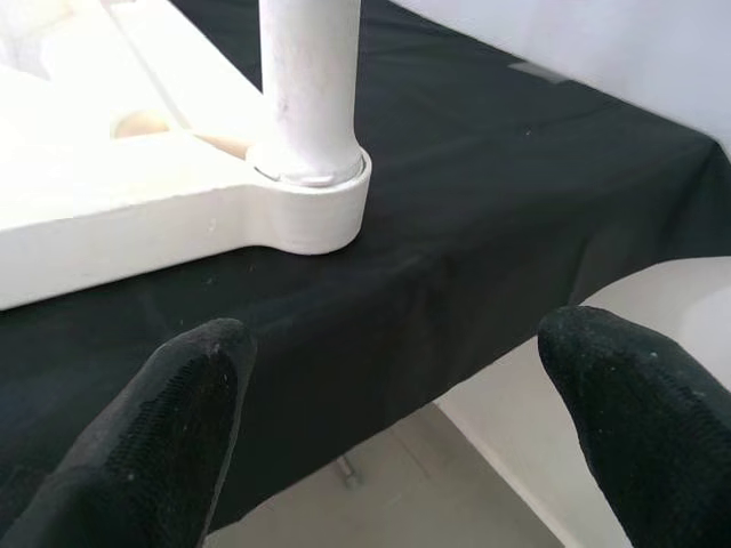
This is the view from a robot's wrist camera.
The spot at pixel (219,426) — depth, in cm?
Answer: 8.1
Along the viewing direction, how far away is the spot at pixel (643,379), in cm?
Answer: 7.0
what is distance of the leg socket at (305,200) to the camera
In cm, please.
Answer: 22.4
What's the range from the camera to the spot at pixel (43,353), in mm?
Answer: 186
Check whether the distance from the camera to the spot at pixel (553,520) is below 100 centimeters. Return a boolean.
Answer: True
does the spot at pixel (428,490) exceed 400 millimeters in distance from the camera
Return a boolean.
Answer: True
